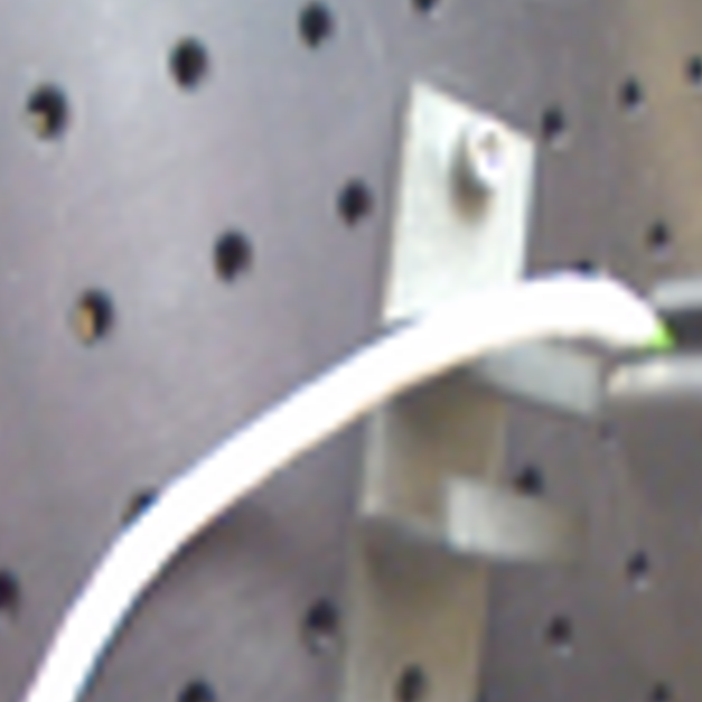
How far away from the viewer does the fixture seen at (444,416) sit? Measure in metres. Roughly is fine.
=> About 0.17 m from the camera.
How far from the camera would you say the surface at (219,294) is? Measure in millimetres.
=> It's 153 mm away.
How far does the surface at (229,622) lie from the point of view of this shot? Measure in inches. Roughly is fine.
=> Roughly 6 in from the viewpoint.
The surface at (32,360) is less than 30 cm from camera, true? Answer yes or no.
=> Yes
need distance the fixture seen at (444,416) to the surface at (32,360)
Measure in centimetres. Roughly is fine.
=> Roughly 7 cm.
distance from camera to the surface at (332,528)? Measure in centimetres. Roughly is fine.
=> 16 cm or so.
